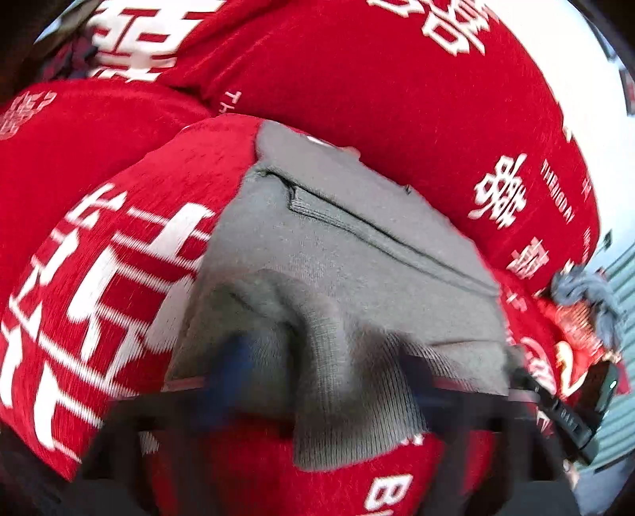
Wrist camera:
- sensor-to-spot at [224, 444] distance (centimeters): 9.5
- farthest of the spot at [127, 354] and the spot at [430, 194]: spot at [430, 194]
- camera distance the spot at [443, 192] minus the spot at [428, 122] (centimeters): 10.2
- lens-to-spot at [428, 282] distance (centimeters): 24.9
- the spot at [306, 321] distance from viewpoint (centimeters): 11.8
- the spot at [127, 354] → the spot at [430, 194] length (centimeters): 52.5
- direct distance the spot at [428, 122]–the spot at [224, 444] (centimeters): 48.1
